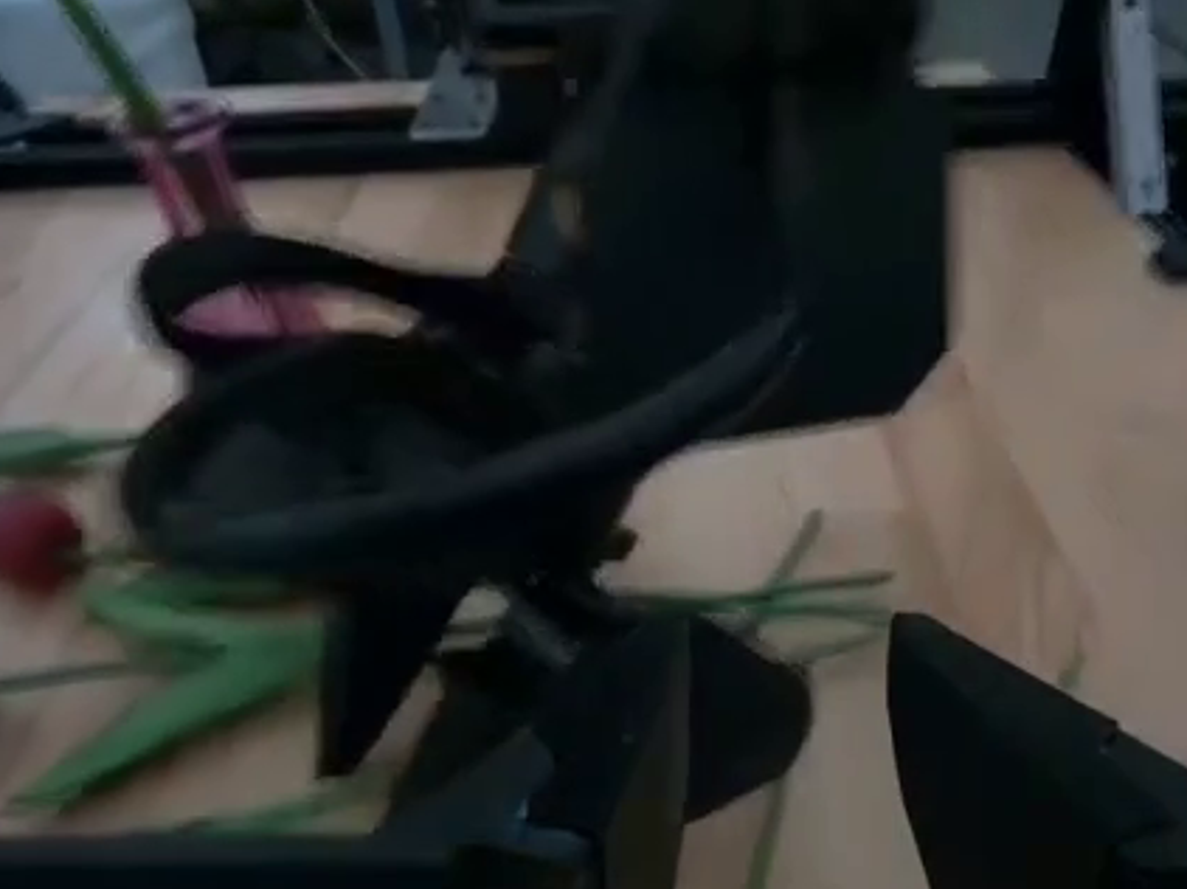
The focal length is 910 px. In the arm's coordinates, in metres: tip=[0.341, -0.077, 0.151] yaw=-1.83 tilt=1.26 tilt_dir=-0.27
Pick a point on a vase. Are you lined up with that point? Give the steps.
Vase: pixel (184, 158)
Where the gripper would land, going straight down: below the picture
Offset right in the picture ≈ -0.173 m
Offset up in the picture ≈ 0.207 m
Picture right, in the arm's axes = (cos(yaw), sin(yaw)) = (cos(-1.83), sin(-1.83)) = (-0.256, -0.967)
Picture up, in the arm's axes = (-sin(yaw), cos(yaw)) = (0.967, -0.256)
Move = offset right × picture right + offset up × picture up = -0.173 × (-0.256, -0.967) + 0.207 × (0.967, -0.256) = (0.244, 0.114) m
Target = tip + move = (0.341, -0.077) + (0.244, 0.114) = (0.585, 0.037) m
Distance to move = √(0.244² + 0.114²) = 0.269 m
Lined up (within 0.02 m)? 0.269 ≥ 0.02, so no
